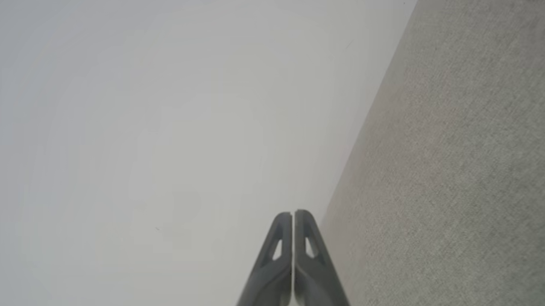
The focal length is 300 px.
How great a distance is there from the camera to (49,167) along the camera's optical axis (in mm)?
570

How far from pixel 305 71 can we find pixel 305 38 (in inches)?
2.26

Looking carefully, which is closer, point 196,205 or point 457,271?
point 457,271

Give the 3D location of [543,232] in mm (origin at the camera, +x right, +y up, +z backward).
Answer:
(126, -37, -127)

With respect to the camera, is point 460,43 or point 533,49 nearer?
point 533,49

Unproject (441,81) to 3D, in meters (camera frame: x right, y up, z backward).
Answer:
(0.136, 0.057, -0.234)

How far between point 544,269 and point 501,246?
0.02 m

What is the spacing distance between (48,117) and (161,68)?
213 millimetres

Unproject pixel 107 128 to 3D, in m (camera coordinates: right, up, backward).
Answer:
(-0.296, 0.043, -0.547)

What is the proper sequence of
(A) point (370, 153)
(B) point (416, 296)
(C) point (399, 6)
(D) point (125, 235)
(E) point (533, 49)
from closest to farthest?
(E) point (533, 49) → (B) point (416, 296) → (A) point (370, 153) → (C) point (399, 6) → (D) point (125, 235)

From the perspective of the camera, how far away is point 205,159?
22.94 inches

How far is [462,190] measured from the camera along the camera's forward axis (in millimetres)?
182

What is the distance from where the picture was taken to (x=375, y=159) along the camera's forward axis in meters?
0.32

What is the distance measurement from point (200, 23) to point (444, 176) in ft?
1.44

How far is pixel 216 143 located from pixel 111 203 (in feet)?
0.86

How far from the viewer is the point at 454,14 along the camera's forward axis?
0.786 feet

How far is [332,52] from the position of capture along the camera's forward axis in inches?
21.11

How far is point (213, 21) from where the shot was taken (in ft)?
1.63

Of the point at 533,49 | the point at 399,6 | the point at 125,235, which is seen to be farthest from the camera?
the point at 125,235

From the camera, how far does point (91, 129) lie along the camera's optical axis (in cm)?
54.4

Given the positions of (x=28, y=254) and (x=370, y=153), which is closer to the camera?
(x=370, y=153)

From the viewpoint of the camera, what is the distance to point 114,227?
0.64 metres

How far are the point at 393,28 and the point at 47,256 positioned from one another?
2.748 ft
